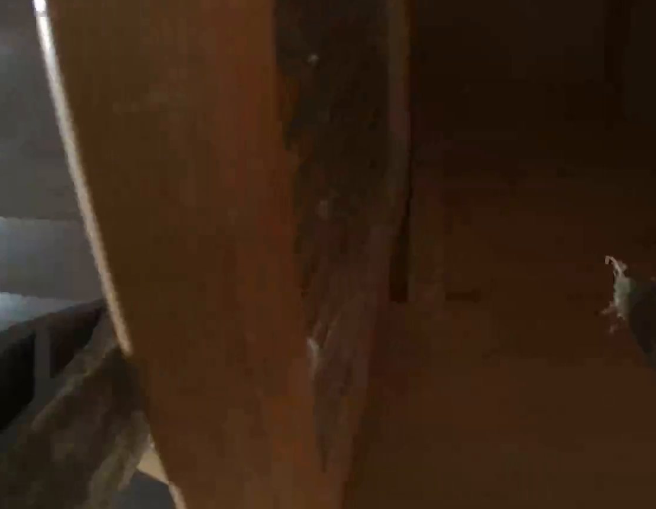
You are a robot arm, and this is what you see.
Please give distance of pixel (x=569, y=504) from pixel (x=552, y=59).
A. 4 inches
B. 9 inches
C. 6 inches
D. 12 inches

D.

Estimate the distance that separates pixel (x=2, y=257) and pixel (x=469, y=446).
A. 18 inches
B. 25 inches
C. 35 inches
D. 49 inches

D.

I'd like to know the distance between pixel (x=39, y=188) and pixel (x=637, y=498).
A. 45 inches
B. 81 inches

A.

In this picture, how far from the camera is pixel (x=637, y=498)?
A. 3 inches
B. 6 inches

B.

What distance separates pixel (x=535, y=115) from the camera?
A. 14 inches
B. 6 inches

A.

